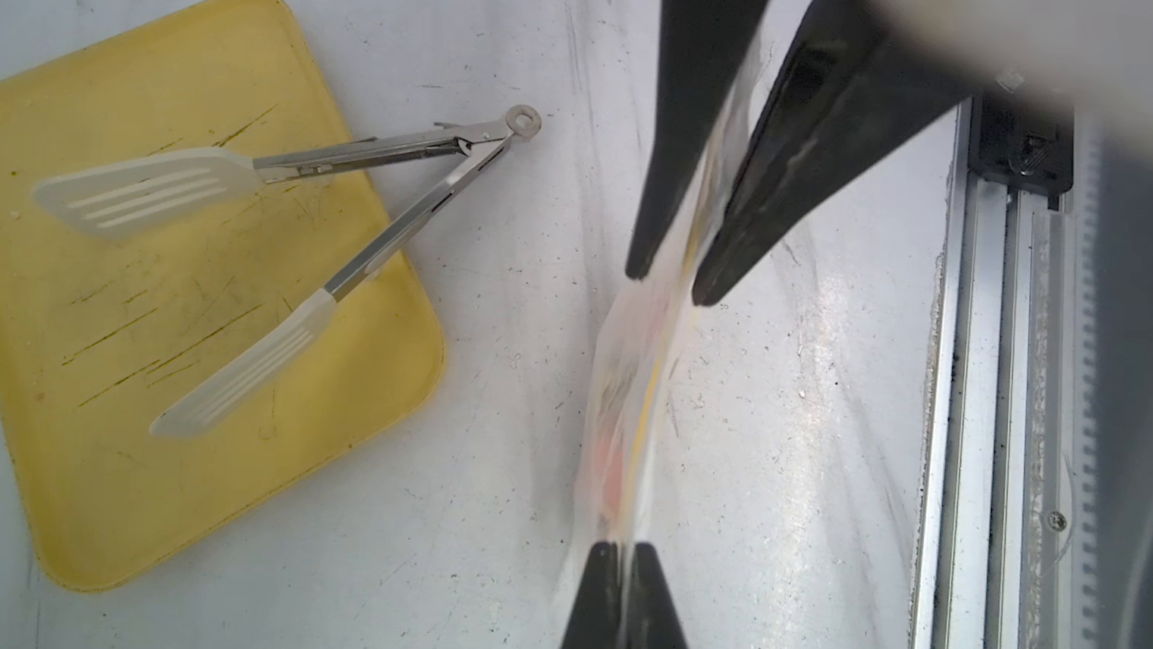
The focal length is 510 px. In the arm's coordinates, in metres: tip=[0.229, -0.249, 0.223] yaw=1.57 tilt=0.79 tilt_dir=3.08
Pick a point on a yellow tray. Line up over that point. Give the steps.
Yellow tray: pixel (107, 321)
Spot straight below the gripper: (593, 491)
Gap right in the picture ≈ -0.280 m
Gap up in the picture ≈ 0.088 m
Picture right, in the arm's axes = (cos(yaw), sin(yaw)) = (cos(1.57), sin(1.57)) = (0.001, 1.000)
Picture up, in the arm's axes = (-sin(yaw), cos(yaw)) = (-1.000, 0.001)
Move = gap right × picture right + gap up × picture up = -0.280 × (0.001, 1.000) + 0.088 × (-1.000, 0.001) = (-0.088, -0.280) m
Target = tip + move = (0.229, -0.249) + (-0.088, -0.280) = (0.141, -0.529) m
Length of the move = √((-0.088)² + (-0.280)²) = 0.294 m
Lined up to begin with (within 0.02 m)? 0.294 ≥ 0.02, so no
